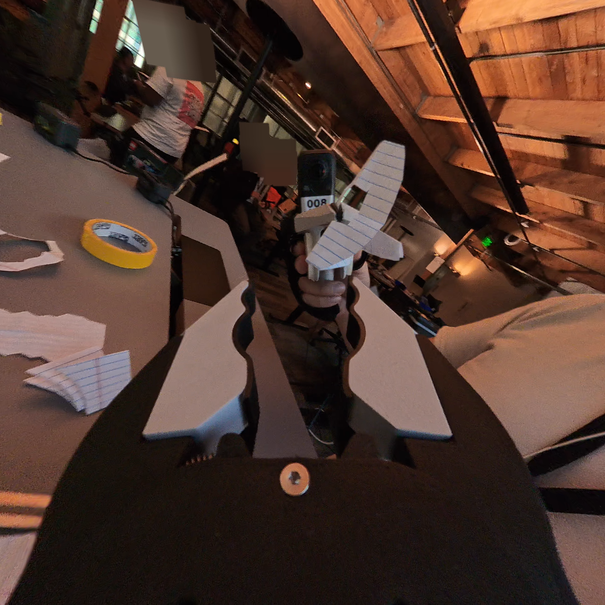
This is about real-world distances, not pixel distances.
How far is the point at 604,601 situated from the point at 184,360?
0.33m

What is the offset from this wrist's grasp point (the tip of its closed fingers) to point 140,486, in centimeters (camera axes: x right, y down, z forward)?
(-3.3, 5.3, -10.0)

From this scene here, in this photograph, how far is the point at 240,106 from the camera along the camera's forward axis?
173.4 centimetres

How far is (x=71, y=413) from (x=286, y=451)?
21.0cm

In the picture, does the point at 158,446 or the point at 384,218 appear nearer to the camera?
the point at 158,446

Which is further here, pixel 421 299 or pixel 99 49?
pixel 421 299

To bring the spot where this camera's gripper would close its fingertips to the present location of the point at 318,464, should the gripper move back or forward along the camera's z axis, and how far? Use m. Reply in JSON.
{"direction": "back", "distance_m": 0.101}

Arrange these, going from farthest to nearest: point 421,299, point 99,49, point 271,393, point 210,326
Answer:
point 421,299, point 99,49, point 271,393, point 210,326

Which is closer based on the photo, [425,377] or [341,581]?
[341,581]

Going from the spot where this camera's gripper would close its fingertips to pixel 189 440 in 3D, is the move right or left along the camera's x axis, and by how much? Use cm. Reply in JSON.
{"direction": "left", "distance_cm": 2.7}

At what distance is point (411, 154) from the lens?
179.89 inches

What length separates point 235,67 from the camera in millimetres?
4917

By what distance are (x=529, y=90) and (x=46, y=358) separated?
14.529 feet

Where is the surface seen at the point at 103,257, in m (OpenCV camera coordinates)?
(-0.286, -0.065, 0.364)

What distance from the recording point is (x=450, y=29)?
2303 millimetres

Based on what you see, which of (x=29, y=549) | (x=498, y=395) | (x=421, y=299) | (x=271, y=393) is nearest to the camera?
(x=29, y=549)

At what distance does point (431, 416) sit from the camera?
6.5cm

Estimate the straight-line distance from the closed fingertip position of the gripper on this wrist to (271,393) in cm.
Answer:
25.3

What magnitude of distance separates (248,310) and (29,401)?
0.727 ft

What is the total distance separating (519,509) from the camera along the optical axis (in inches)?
1.93

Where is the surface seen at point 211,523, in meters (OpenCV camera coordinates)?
(-0.016, 0.039, 0.045)

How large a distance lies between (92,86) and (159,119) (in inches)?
77.62

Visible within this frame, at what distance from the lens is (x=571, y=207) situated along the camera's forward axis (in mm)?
3876

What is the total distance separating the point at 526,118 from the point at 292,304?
3400 mm

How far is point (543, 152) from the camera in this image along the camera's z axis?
337.6cm

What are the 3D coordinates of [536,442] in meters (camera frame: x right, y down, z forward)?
(0.210, 0.126, 0.228)

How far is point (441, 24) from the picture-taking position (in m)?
2.27
